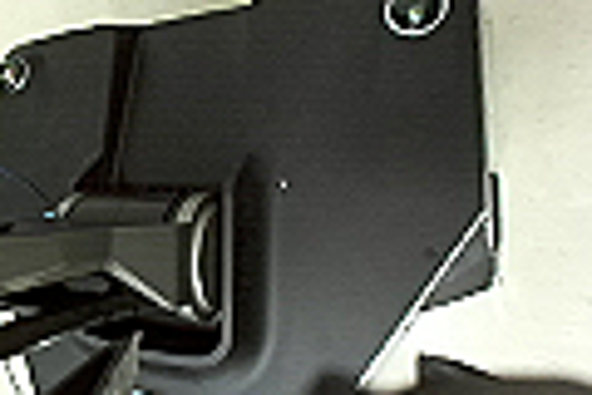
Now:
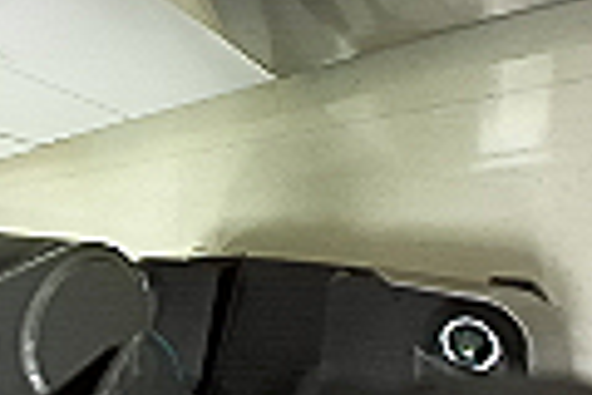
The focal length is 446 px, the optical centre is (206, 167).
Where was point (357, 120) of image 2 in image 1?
out of view
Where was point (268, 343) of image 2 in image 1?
[182, 99]
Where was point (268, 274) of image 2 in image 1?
[176, 30]
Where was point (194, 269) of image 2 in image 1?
[84, 36]
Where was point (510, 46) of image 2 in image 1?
out of view
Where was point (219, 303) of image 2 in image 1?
[119, 68]
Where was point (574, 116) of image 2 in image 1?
out of view
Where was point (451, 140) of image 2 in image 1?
out of view
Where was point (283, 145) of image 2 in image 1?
out of view
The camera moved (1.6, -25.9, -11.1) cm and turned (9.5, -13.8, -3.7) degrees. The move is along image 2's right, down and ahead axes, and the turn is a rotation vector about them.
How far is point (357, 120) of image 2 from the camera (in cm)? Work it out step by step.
Match in image 1: out of view, so can't triangulate
Estimated depth: about 92.7 cm
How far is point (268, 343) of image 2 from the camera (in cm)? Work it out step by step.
Match in image 1: (182, 99)
Lens distortion: small
Without the rotation = (182, 99) rotated by (-9.5, 13.8, 3.7) degrees = (292, 175)
Parallax in y = 175 - 343 = -168 px
Pixels from centre = 175 - 167 = 8 px
Depth = (focal length * move down - pixels from centre * move ahead) / parallax = (446 * (-25.9) - 8 * (-11.1)) / (-168) = (-11551.4 - (-88.8)) / (-168) = -11462.6 / (-168) = 68.2 cm
